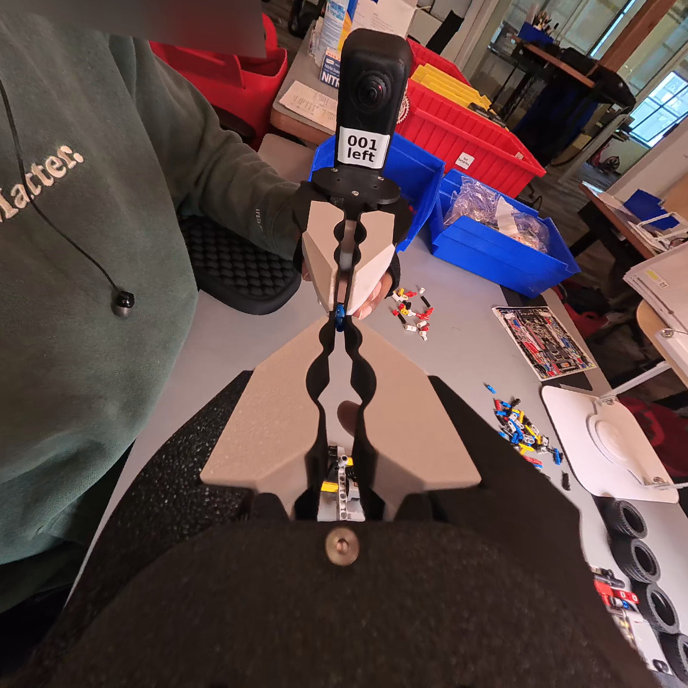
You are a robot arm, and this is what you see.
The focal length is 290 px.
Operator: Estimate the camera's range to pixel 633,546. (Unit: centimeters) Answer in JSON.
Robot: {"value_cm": 34.8}
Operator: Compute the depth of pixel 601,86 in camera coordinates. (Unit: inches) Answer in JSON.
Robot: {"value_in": 92.9}
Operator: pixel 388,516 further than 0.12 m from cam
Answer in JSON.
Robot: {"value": true}
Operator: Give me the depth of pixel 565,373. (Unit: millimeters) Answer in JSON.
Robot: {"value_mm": 543}
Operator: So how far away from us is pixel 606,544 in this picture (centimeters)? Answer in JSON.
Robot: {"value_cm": 36.3}
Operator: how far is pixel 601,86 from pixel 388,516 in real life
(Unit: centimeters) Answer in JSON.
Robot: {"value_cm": 370.8}
